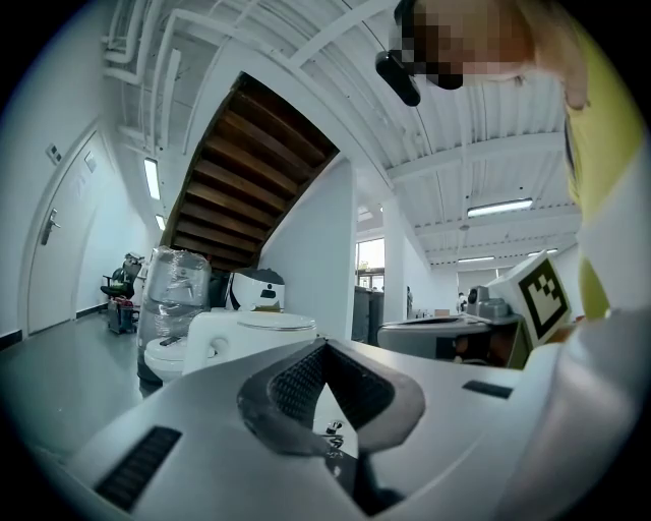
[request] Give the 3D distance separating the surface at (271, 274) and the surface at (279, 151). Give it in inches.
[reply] 52.3 in
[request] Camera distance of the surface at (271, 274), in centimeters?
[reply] 155.7 cm
